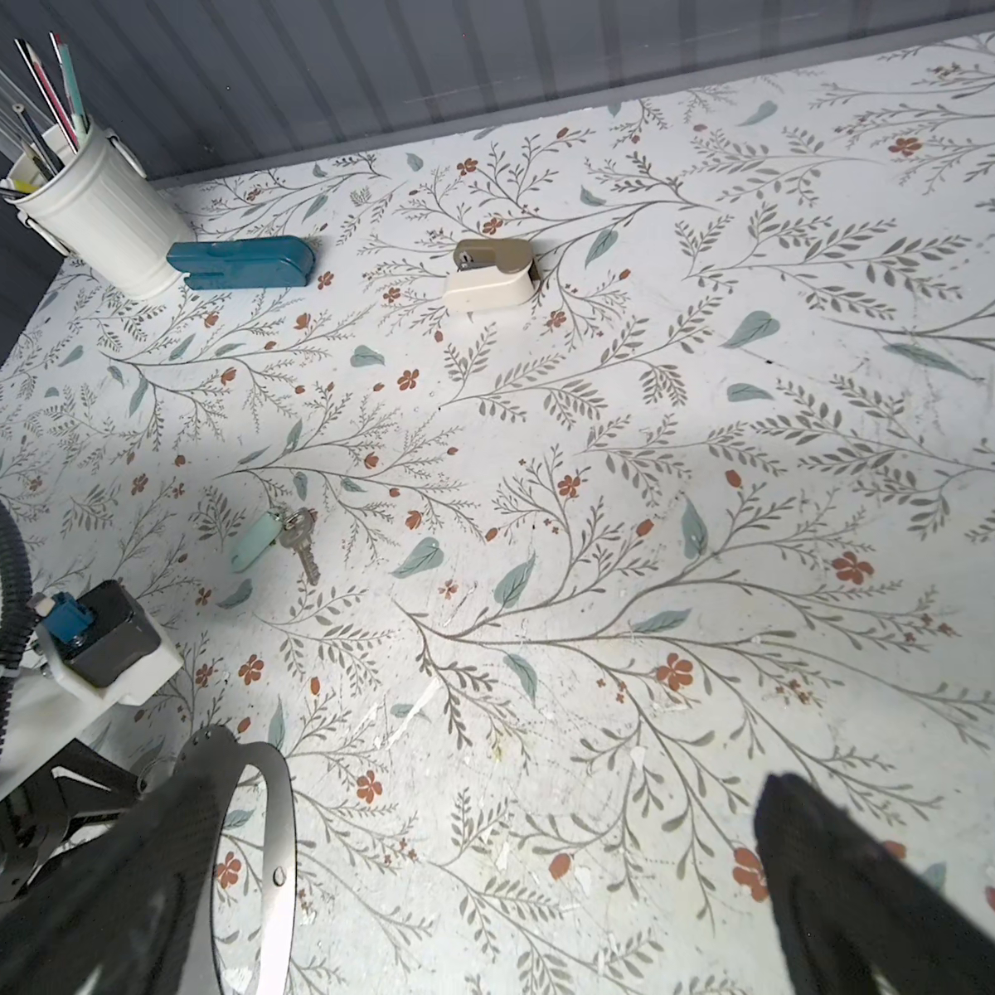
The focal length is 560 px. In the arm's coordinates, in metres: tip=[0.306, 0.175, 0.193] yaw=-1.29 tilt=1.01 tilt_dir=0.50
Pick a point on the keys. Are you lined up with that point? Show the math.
Keys: at (254, 540)
Going straight down, the gripper lands at: (619, 808)
Error right in the picture ≈ -0.223 m
Error up in the picture ≈ 0.150 m
Picture right, in the arm's axes = (cos(yaw), sin(yaw)) = (cos(-1.29), sin(-1.29)) = (0.277, -0.961)
Picture up, in the arm's axes = (-sin(yaw), cos(yaw)) = (0.961, 0.277)
Move = error right × picture right + error up × picture up = -0.223 × (0.277, -0.961) + 0.150 × (0.961, 0.277) = (0.082, 0.256) m
Goal = tip + move = (0.306, 0.175) + (0.082, 0.256) = (0.388, 0.431) m
Distance to move = √(0.082² + 0.256²) = 0.269 m
Lined up (within 0.02 m)? 0.269 ≥ 0.02, so no
